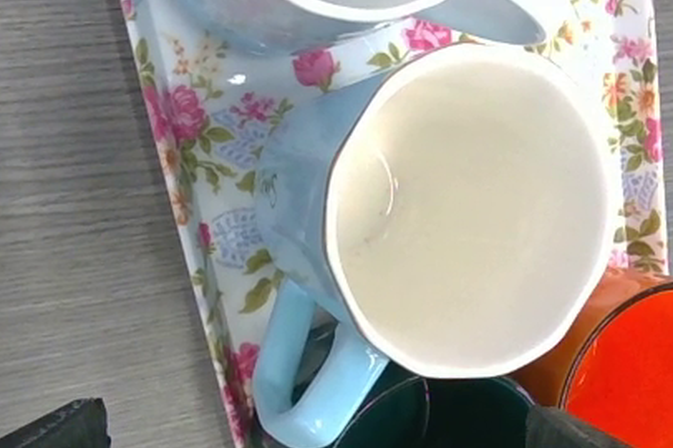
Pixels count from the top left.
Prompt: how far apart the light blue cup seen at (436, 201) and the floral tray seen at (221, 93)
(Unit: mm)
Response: roughly 87 mm

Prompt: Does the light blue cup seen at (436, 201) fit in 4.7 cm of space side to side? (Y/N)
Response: N

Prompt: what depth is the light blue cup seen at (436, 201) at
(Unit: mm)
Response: Somewhere near 247 mm.

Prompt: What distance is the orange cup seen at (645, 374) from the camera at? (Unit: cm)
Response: 28.4 cm, roughly.

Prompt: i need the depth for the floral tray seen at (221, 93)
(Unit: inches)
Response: Roughly 10.2 in from the viewpoint.

